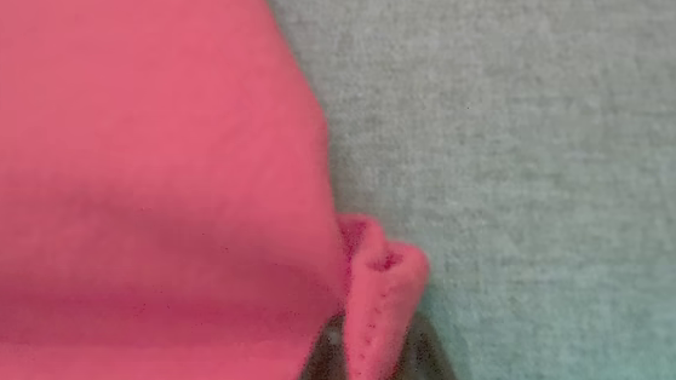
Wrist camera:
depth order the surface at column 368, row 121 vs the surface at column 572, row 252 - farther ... the surface at column 368, row 121
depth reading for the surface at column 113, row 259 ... 10 cm
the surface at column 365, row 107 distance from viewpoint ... 13 cm
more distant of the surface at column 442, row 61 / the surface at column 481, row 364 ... the surface at column 442, row 61
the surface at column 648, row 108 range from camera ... 12 cm
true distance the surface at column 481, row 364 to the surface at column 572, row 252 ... 3 cm
